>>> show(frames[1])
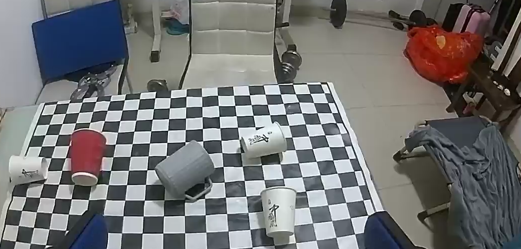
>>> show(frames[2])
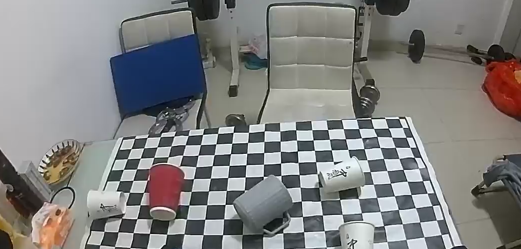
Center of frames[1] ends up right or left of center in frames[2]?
Right.
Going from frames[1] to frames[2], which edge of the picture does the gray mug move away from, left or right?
Left.
